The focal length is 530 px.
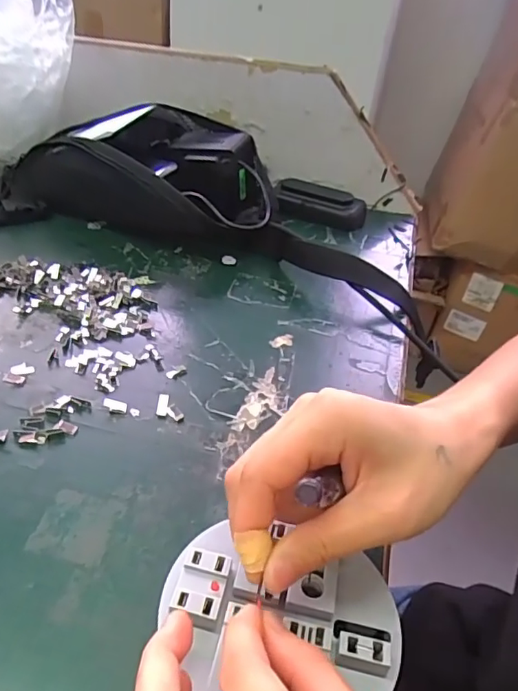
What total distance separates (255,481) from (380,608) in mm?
91

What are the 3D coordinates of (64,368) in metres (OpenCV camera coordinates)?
(-0.136, 0.017, 0.362)

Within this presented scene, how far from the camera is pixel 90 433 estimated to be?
31.6 cm

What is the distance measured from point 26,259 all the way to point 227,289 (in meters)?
0.178

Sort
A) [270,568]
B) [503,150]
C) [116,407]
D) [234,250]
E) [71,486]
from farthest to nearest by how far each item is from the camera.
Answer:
[503,150], [234,250], [116,407], [71,486], [270,568]

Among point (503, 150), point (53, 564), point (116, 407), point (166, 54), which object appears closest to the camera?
point (53, 564)

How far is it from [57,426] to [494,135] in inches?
49.91

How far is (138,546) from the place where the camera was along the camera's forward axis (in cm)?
25.7

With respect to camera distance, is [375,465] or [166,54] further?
[166,54]

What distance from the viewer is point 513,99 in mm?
1219

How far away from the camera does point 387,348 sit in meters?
0.413

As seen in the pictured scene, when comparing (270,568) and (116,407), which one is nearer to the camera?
(270,568)

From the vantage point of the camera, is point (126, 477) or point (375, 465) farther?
point (126, 477)

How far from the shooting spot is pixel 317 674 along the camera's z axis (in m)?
0.180

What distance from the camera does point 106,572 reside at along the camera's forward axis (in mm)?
244

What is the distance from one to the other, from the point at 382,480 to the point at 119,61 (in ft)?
1.916

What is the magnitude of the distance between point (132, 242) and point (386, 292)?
24.4 centimetres

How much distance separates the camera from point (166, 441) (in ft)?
1.041

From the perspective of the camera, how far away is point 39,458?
297 millimetres

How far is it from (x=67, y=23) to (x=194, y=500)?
495 millimetres

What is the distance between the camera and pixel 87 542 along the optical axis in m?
0.256

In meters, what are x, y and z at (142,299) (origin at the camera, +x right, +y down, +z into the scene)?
(-0.096, -0.037, 0.430)

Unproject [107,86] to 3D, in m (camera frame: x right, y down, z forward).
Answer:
(-0.179, -0.303, 0.627)
